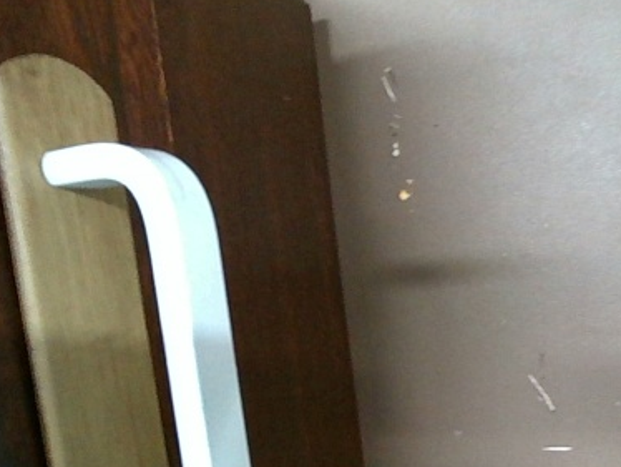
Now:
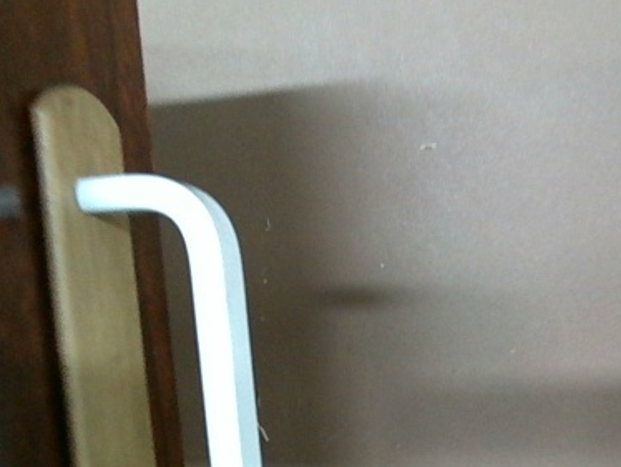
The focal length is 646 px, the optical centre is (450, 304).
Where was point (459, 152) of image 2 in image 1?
out of view
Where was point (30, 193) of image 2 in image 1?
moved
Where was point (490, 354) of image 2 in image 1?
out of view
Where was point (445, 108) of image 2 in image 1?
out of view
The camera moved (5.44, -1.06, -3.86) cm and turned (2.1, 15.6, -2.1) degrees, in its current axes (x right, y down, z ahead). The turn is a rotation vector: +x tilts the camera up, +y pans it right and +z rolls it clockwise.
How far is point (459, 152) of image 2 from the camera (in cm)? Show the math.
Same point in image 1: out of view, so can't triangulate
Depth ≈ 27.6 cm
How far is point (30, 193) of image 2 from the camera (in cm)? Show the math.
Same point in image 1: it moved, so can't triangulate
Depth ≈ 13.9 cm
